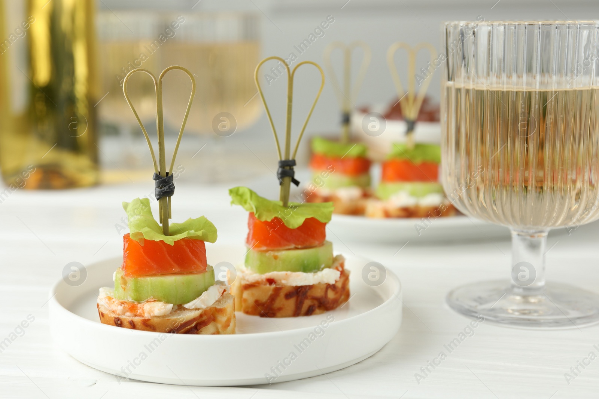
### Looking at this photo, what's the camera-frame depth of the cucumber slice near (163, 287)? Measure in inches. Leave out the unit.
17.4

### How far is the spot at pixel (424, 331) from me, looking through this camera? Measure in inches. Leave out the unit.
18.6

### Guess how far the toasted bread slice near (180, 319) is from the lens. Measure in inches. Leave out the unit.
17.2

